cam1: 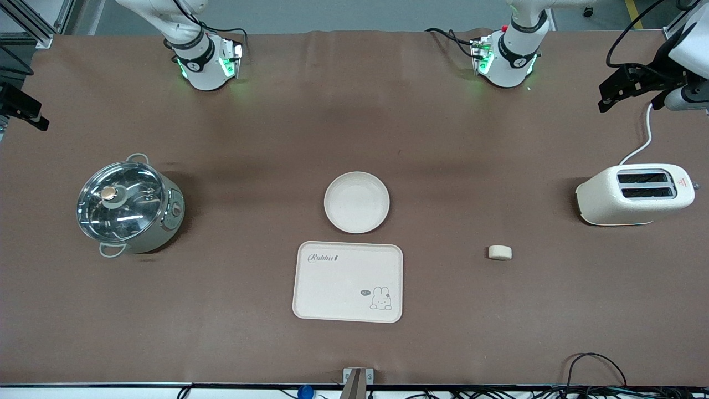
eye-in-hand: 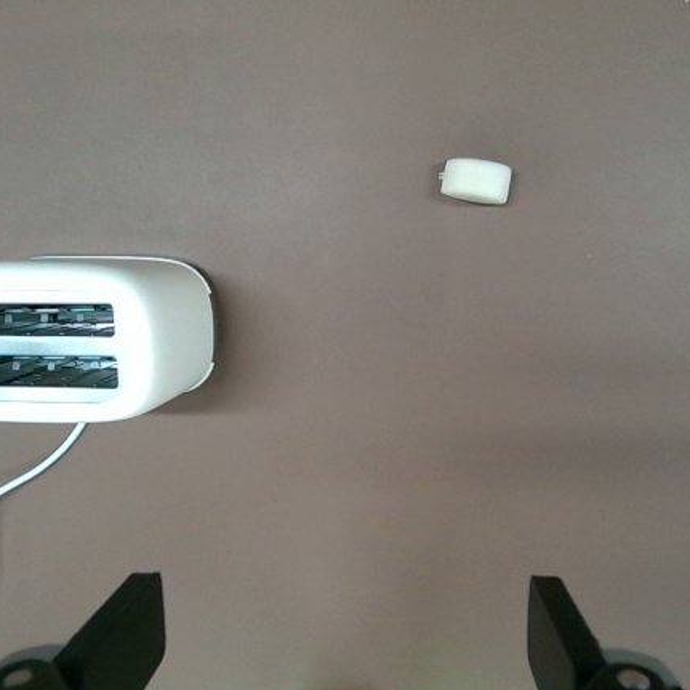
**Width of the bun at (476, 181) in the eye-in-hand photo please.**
3.9 cm

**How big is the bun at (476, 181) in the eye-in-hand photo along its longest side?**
6.8 cm

